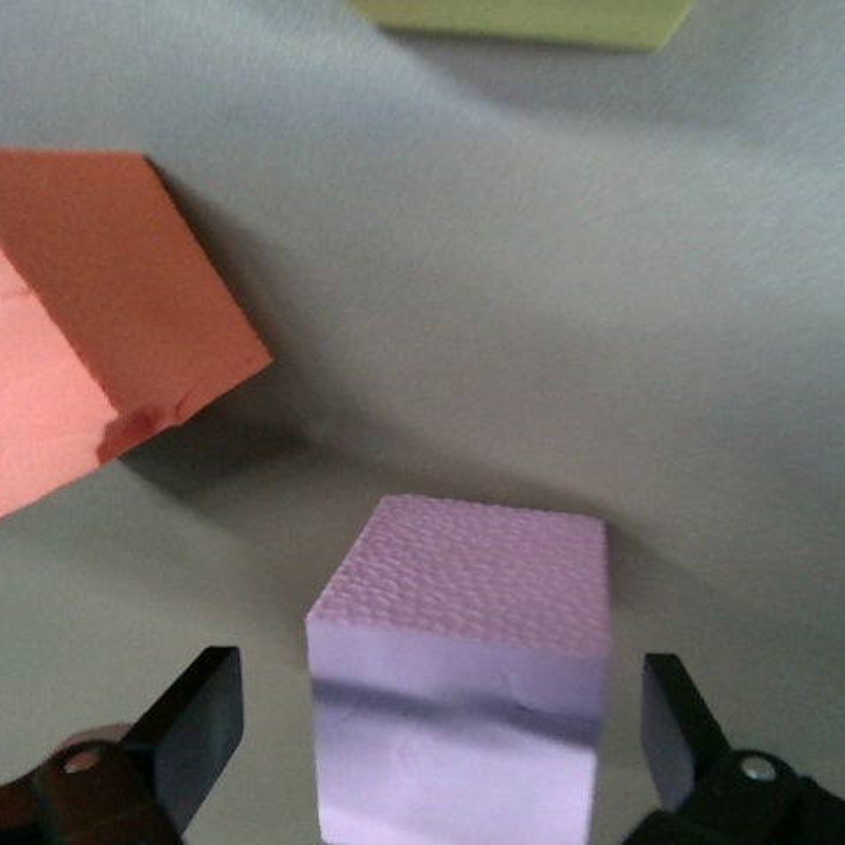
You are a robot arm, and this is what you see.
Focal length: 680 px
If the purple block at 458,625 is nudged a bit to the right in the camera view, does the horizontal gap between it and the orange foam cube at 80,324 shrink?
Answer:
No
If the gripper drifted off the purple block at 458,625 and ended up over the orange foam cube at 80,324, which way did it drift, right or left?
Answer:
Left
If the photo is revealed on screen with an upward wipe, which of the orange foam cube at 80,324 or the purple block at 458,625 shows up first?
Answer:
The purple block
If a loop walks image rows from top to bottom, which of the purple block at 458,625 or the orange foam cube at 80,324 does it hit first?
Answer:
The orange foam cube
